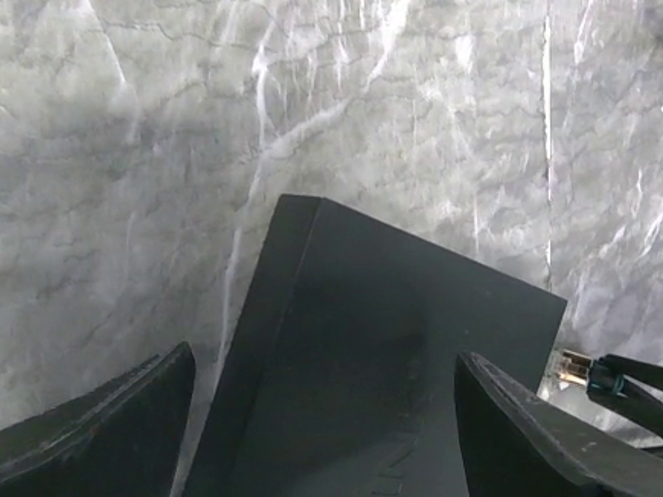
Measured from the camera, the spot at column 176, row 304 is 15.9 cm away.
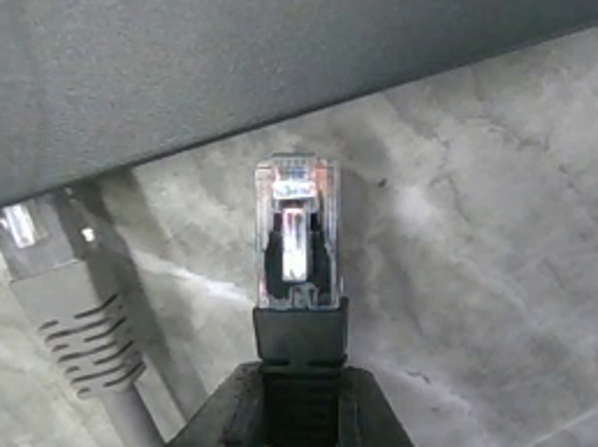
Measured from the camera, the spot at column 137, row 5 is 11.4 cm away.
